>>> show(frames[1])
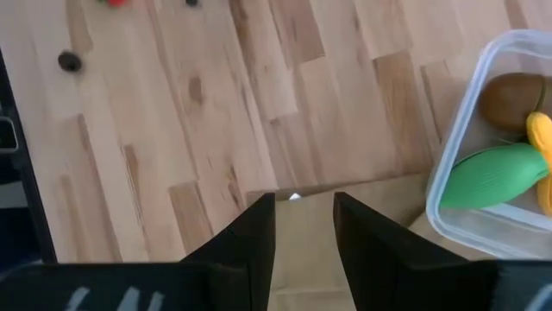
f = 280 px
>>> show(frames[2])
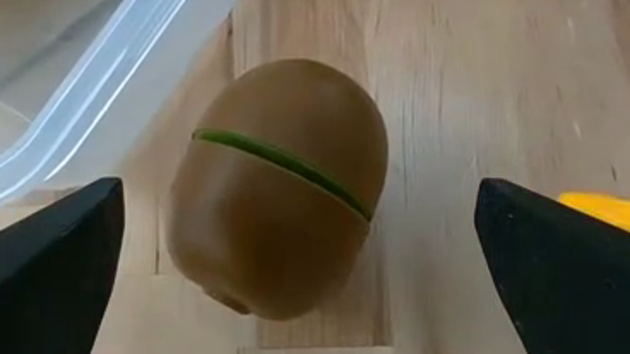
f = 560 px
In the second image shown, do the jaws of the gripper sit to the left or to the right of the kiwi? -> right
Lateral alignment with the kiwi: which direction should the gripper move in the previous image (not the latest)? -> right
